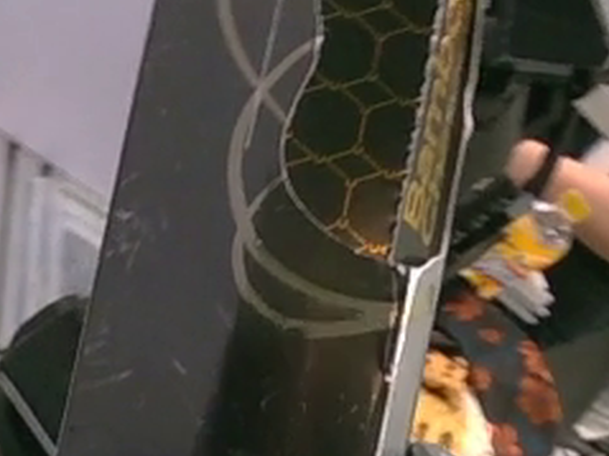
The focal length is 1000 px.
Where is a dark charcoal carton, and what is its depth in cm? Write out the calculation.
Pixel: (261, 314)
Opposite edges: (123, 160), (445, 224)
Apparent span = sqrt((445 - 123)^2 + (224 - 160)^2) = 328 px
Physical span ≈ 3.8 cm
Depth = focal length * physical span / apparent span = 1000 * 3.8 / 328 = 11.6 cm
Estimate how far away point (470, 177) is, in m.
0.322
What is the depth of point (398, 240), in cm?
10.9
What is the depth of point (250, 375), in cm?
10.9
